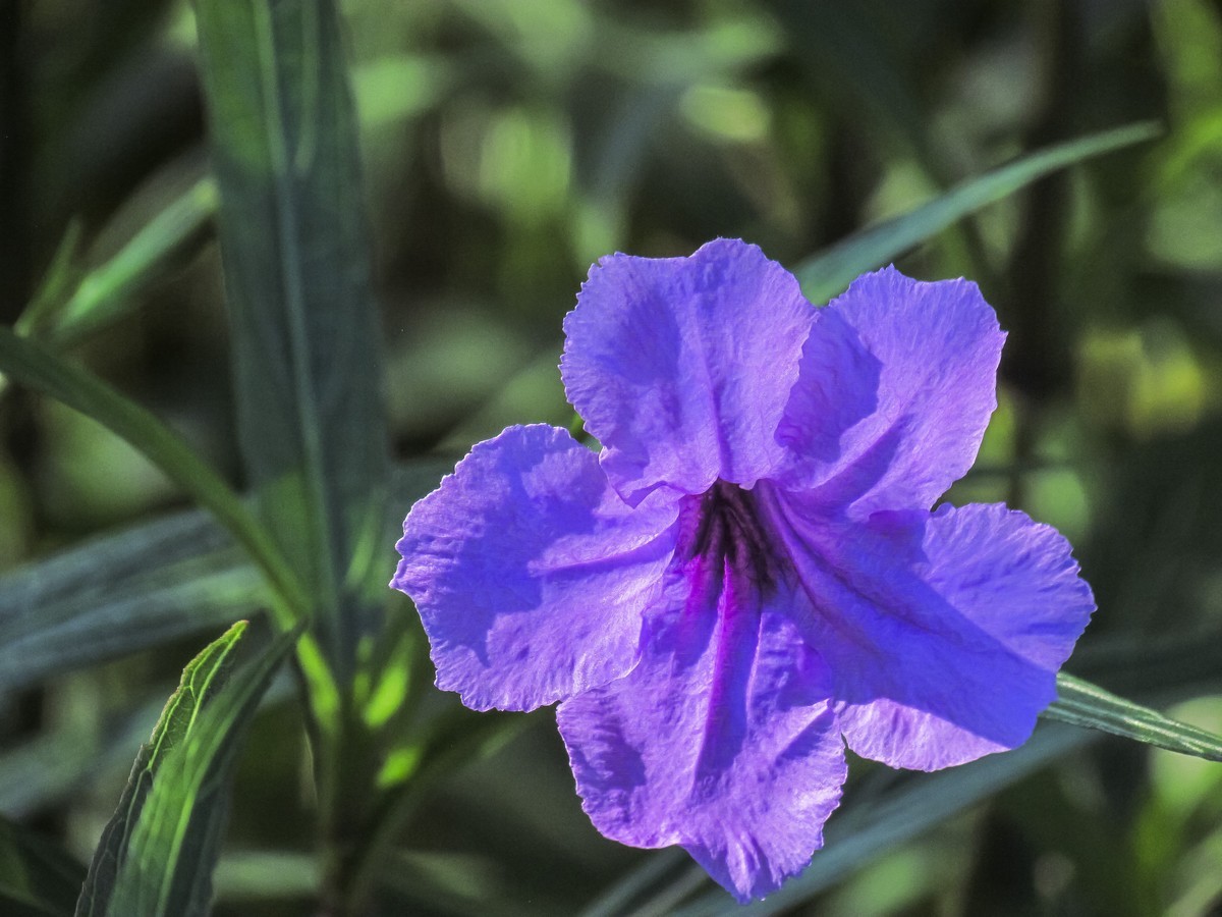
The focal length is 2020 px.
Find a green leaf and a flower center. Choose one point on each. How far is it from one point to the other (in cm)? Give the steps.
Green leaf: pixel (948, 210), depth ≈ 16.5 cm
Flower center: pixel (732, 534), depth ≈ 14.6 cm
Difference in the image plane ≈ 3.2 cm
Depth difference = 16.5 - 14.6 = 1.9 cm
Total distance = √(difference in the image plane² + depth difference²) = √(3.2² + 1.9²) = 3.7 cm
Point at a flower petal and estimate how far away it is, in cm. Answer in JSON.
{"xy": [940, 626], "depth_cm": 13.6}
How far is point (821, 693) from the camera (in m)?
0.139
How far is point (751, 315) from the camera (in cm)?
13.2
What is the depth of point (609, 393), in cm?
13.4
